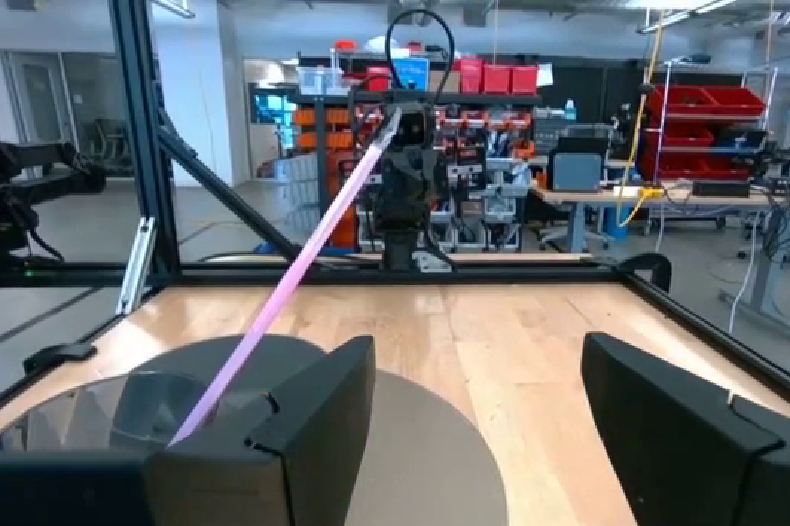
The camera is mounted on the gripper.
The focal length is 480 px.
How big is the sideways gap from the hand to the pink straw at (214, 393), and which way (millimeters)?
Left 114 millimeters
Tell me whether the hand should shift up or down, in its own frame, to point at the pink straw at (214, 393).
Down
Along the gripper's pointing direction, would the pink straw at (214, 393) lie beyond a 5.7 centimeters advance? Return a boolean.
True
